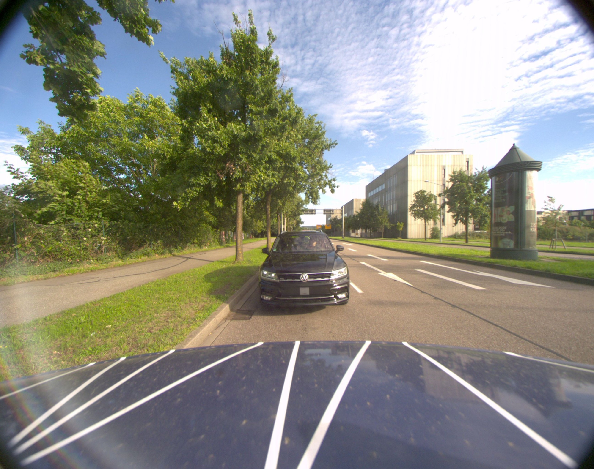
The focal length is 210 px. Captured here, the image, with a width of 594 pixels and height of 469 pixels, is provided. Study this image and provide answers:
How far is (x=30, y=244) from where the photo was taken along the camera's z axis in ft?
21.0

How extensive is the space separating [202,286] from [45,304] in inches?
125

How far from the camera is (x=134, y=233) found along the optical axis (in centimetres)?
1073

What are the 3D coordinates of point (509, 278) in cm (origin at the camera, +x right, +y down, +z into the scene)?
(714, 140, 705)

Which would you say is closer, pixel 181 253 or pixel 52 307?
pixel 52 307

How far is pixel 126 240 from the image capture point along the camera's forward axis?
978 cm

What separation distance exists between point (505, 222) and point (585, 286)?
479 centimetres

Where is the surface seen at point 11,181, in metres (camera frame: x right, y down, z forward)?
(-11.76, -2.25, 8.56)

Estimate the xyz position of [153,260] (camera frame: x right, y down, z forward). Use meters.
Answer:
(-7.69, 1.23, 11.08)

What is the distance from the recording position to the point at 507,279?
6821 millimetres

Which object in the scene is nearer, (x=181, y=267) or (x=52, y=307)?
(x=52, y=307)

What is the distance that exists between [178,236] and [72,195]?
6.05 meters

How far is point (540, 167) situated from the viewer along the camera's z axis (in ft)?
29.9

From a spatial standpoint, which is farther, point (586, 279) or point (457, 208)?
point (457, 208)

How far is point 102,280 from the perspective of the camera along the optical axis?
685 cm

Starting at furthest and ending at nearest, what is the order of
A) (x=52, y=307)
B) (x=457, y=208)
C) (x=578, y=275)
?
(x=457, y=208)
(x=578, y=275)
(x=52, y=307)

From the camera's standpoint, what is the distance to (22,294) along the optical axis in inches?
203

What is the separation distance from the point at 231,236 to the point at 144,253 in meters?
17.6

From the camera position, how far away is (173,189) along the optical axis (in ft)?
26.1

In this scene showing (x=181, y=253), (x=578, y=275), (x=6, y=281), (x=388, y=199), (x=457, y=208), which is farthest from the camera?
(x=388, y=199)

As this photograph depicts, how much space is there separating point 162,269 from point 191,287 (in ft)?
12.7

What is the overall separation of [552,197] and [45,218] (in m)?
35.5

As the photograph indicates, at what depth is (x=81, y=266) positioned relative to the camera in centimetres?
766
